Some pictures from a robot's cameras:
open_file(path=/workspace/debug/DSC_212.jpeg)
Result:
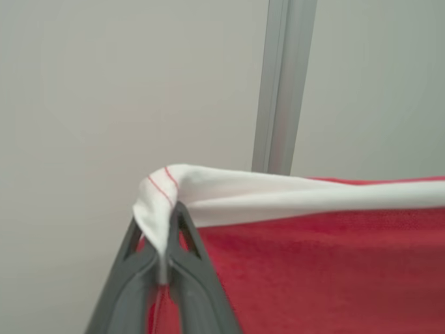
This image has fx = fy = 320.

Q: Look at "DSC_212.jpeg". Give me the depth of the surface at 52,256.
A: 323 mm
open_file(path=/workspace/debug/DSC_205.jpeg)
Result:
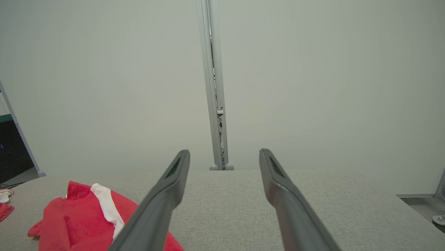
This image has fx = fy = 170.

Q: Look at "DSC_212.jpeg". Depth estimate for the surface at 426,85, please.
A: 518 mm
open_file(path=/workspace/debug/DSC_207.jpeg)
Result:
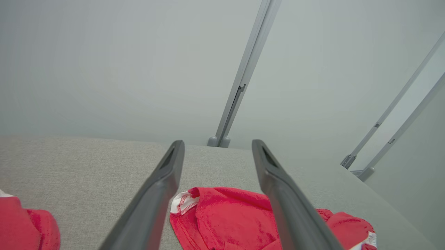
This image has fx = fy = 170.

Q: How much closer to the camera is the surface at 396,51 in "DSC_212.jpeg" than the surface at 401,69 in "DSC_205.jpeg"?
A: 121 mm
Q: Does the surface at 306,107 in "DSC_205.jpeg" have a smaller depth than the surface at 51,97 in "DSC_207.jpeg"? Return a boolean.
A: False
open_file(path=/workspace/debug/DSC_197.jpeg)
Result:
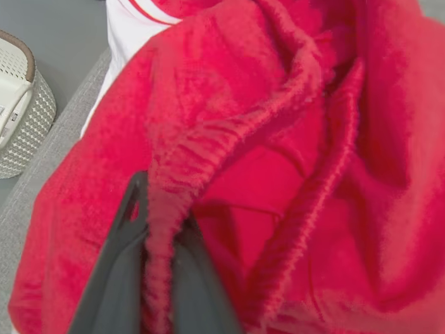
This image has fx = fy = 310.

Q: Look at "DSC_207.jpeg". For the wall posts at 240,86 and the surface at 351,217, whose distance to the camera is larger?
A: The wall posts at 240,86
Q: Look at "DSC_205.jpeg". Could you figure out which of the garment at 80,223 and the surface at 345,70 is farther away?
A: The surface at 345,70
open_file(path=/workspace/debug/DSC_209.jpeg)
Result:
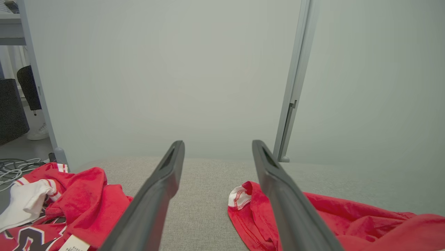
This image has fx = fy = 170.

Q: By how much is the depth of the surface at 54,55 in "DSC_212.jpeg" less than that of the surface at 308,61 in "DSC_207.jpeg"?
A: 465 mm
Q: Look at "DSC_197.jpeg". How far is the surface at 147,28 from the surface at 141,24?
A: 5 mm
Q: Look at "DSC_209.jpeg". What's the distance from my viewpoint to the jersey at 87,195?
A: 236 mm
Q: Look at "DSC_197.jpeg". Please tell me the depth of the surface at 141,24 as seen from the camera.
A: 171 mm
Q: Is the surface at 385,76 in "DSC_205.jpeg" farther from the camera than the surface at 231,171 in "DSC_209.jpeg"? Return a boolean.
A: True
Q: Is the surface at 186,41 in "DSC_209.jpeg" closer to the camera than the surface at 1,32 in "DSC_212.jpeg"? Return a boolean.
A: False
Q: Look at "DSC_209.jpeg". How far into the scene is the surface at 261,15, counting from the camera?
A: 596 mm
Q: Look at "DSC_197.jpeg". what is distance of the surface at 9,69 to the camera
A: 493 mm
